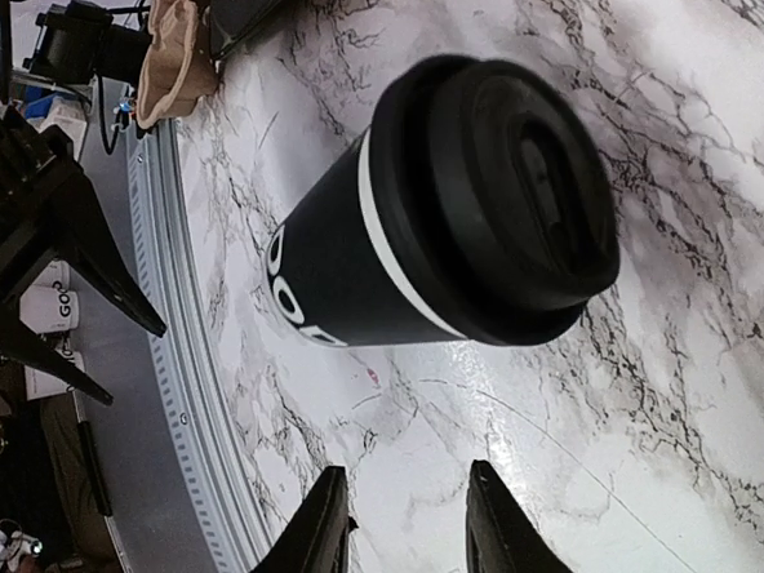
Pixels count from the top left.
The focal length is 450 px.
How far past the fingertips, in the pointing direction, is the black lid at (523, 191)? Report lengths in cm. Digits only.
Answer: 3.0
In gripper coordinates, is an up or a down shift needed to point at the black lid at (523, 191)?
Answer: up
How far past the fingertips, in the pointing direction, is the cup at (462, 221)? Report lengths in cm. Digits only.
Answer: 2.6
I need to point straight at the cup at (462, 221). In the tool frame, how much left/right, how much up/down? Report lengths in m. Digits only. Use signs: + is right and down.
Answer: (0.012, -0.054)
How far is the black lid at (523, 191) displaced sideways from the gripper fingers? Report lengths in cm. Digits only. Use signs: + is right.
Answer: 2.6
